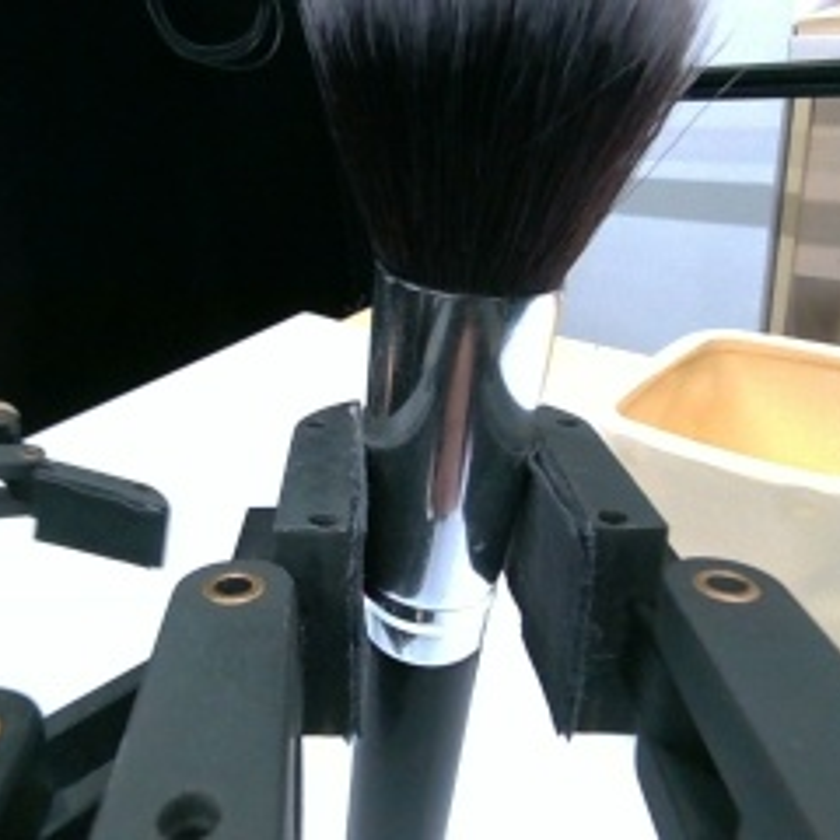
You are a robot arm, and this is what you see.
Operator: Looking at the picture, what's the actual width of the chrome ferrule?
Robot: 18mm
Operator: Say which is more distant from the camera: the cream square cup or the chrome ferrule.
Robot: the cream square cup
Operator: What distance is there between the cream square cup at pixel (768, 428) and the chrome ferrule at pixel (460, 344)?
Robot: 231mm
